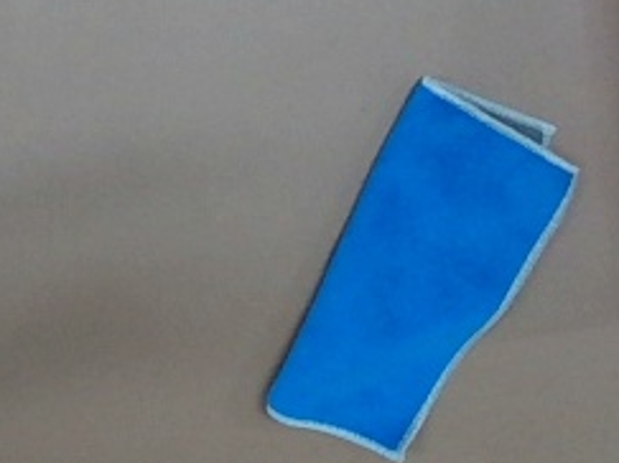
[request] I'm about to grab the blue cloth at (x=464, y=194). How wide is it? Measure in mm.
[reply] about 119 mm
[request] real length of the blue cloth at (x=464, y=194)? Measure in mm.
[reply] about 245 mm
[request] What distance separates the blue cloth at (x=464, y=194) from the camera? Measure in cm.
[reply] about 64.2 cm
